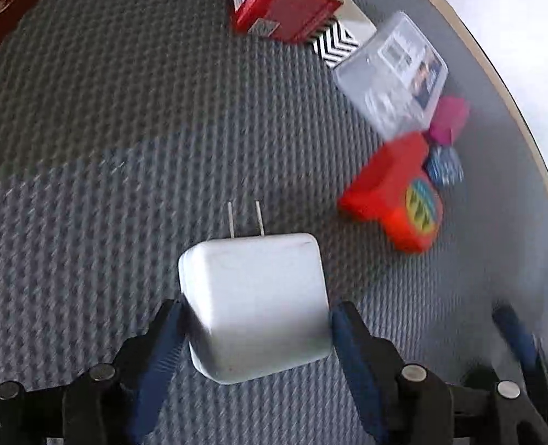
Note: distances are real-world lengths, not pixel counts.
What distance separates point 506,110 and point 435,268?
0.35m

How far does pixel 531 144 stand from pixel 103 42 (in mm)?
660

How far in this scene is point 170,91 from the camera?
0.511 feet

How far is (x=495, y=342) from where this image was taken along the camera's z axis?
0.30m

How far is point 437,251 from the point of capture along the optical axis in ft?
0.83

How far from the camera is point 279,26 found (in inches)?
6.87

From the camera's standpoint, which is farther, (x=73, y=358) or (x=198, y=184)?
(x=198, y=184)

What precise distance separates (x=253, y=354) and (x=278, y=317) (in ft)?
0.05

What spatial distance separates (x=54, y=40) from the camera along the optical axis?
123 millimetres

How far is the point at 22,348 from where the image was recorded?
105 millimetres

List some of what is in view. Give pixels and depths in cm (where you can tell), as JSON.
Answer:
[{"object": "white plug charger", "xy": [255, 299], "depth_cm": 11.4}, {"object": "red block", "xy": [384, 178], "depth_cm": 17.3}, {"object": "clear case", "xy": [395, 80]}, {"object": "pink block", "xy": [450, 118], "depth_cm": 21.7}, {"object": "grey mat", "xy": [88, 146], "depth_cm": 13.2}]

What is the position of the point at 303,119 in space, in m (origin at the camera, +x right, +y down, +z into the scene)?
(0.018, -0.062, 0.196)

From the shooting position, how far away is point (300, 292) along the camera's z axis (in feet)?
0.40

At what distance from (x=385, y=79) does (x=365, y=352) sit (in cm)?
16.2

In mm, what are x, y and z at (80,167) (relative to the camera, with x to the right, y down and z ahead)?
(-85, -24, 129)

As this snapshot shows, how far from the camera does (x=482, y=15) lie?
1.141ft

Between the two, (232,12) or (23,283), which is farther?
(232,12)

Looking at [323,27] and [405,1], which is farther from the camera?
[405,1]
